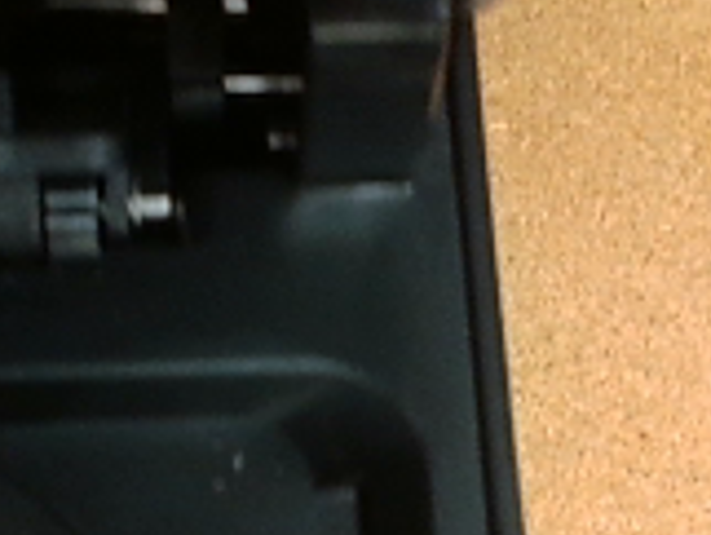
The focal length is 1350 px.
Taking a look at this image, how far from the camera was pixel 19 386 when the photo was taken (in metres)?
0.116

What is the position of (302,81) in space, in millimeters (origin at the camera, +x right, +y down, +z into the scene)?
(-4, -16, 114)

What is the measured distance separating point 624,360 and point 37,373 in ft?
1.039

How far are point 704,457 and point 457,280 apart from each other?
299mm

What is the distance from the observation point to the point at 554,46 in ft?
1.501

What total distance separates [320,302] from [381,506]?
0.019 metres

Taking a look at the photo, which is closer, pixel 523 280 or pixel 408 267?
pixel 408 267

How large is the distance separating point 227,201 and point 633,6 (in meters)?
0.368

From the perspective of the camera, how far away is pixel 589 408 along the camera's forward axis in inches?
15.92

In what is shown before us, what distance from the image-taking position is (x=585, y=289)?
42.1cm

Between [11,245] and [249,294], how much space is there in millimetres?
21

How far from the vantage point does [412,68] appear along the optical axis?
0.111 metres

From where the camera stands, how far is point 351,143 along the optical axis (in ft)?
0.390

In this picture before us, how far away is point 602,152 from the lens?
442 millimetres

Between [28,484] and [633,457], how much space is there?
0.304 metres

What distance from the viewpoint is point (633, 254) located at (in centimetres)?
42.7

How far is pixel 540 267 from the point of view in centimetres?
42.3

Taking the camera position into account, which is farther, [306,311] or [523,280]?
[523,280]

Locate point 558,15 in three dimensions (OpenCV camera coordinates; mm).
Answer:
(68, -84, 463)

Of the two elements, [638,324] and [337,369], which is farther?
[638,324]

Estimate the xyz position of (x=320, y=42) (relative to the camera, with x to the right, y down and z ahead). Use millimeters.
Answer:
(-3, -18, 109)
